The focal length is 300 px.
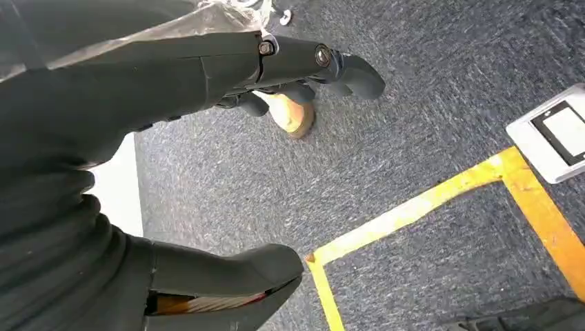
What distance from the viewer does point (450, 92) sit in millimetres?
570

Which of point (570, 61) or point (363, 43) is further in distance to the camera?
point (363, 43)

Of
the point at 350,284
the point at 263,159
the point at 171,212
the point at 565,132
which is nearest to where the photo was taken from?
the point at 565,132

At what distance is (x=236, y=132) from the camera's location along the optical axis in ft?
3.386

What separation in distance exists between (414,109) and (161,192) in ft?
3.909

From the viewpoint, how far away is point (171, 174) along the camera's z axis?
4.342ft

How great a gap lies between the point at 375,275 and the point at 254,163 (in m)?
0.502

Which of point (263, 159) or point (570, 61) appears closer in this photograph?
point (570, 61)

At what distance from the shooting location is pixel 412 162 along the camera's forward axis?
608 mm

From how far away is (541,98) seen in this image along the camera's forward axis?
1.563ft

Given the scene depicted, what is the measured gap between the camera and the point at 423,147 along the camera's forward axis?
0.595m

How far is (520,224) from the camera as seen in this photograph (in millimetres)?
477

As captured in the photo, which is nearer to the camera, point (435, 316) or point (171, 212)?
point (435, 316)

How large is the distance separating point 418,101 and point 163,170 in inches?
46.65

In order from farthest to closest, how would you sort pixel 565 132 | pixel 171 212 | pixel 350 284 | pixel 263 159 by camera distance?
pixel 171 212, pixel 263 159, pixel 350 284, pixel 565 132

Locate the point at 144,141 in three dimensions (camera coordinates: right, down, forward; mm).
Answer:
(-823, -140, 1580)

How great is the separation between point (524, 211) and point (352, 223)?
1.069 feet

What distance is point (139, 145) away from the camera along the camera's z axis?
162.4 cm

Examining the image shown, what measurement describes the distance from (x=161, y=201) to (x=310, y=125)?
921 millimetres

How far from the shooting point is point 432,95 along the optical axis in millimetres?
593

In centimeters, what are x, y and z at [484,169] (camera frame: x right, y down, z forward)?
(33.1, 0.5, 51.9)

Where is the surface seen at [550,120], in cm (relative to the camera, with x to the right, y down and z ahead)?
(40.1, -7.4, 46.2)

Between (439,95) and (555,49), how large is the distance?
0.181 metres
